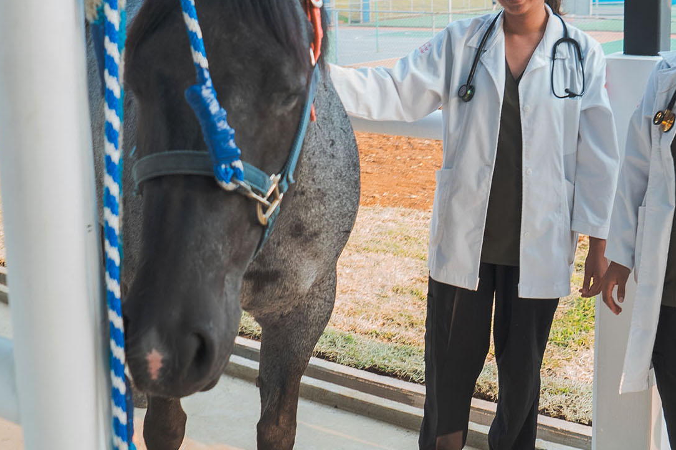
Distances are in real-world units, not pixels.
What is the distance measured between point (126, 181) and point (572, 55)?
1171 millimetres

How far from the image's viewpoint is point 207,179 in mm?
1137

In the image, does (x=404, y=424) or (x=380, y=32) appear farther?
(x=380, y=32)

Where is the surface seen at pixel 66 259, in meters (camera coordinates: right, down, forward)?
(-0.21, 0.03, 0.66)

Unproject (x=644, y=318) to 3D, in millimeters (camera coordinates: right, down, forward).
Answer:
(731, 226, 1940)

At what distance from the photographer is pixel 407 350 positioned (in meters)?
3.77

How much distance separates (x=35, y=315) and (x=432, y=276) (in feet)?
5.52

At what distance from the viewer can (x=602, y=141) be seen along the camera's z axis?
6.84ft

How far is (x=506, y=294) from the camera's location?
2257mm

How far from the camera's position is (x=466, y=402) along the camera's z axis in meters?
2.39

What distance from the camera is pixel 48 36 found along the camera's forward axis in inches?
24.9

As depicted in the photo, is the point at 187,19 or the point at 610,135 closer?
the point at 187,19

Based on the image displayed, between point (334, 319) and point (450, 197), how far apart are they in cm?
302

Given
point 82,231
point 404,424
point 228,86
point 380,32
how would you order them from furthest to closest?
point 380,32 > point 404,424 > point 228,86 > point 82,231

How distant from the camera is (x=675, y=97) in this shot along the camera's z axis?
1.87 meters

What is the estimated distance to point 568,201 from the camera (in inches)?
82.8

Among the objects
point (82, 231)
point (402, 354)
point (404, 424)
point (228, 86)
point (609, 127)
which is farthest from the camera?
point (402, 354)

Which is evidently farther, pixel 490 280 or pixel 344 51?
pixel 344 51

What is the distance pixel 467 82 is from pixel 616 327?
2.61ft

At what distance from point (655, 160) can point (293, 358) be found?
1.00 m

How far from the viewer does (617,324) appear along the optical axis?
2.26 metres

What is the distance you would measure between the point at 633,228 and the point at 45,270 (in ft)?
5.31

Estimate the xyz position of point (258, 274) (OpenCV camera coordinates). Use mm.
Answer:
(-170, 107, 1840)
